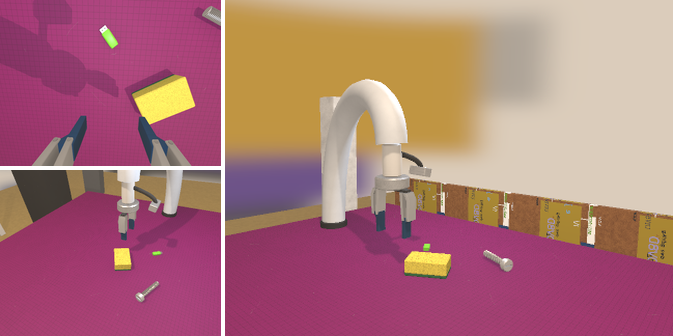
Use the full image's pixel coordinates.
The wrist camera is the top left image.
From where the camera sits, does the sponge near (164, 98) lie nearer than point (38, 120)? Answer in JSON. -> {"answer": true}
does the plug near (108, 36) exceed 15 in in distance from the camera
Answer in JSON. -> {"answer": false}
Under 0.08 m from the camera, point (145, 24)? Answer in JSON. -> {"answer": false}
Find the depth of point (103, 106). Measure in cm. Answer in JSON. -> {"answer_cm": 23.4}
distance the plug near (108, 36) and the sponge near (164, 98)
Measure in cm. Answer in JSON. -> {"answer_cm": 15.9}
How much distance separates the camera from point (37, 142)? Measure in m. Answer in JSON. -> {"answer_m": 0.264}
